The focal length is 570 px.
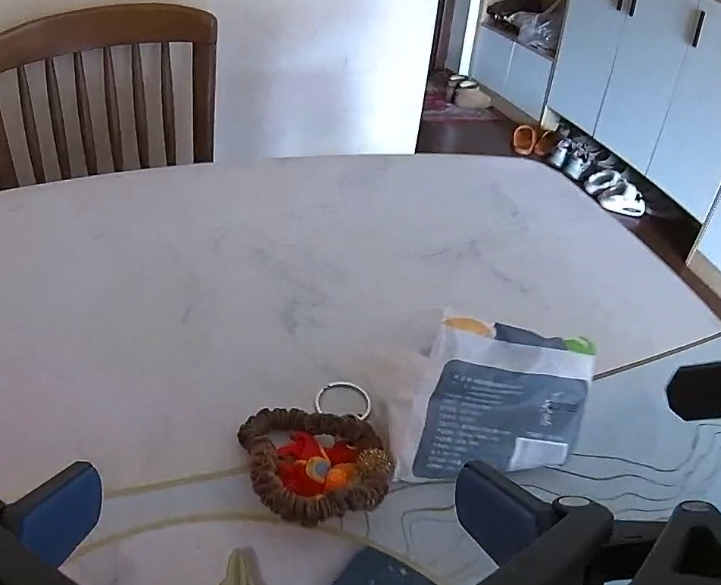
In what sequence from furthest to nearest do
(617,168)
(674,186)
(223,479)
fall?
(617,168), (674,186), (223,479)

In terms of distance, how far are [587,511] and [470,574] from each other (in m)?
0.155

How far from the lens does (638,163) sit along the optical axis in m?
2.076

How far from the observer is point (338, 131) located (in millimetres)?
1286

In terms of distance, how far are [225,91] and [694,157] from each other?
1.676 meters

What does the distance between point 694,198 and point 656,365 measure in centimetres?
187.7

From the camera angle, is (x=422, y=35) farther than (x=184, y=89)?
Yes

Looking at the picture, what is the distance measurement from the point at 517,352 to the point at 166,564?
18.4 cm

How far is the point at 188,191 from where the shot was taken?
1.415 ft

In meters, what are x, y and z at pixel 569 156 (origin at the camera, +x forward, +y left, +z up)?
(2.335, -0.928, 0.601)

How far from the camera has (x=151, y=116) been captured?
100.1 cm

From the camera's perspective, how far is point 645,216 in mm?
2149

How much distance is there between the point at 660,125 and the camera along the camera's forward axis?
6.291 ft

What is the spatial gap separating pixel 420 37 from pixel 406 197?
2.969ft

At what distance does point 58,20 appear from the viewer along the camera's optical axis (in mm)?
791

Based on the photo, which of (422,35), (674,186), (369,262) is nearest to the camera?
(369,262)

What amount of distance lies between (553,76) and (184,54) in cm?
196.6

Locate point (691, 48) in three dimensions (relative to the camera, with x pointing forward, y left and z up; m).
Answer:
(1.678, -1.235, 0.897)

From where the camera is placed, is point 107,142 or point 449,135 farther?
point 449,135

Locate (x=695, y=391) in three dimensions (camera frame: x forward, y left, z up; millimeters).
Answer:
(165, -114, -31)

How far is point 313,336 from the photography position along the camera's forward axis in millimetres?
330

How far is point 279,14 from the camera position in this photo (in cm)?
104.6

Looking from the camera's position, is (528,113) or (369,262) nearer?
(369,262)
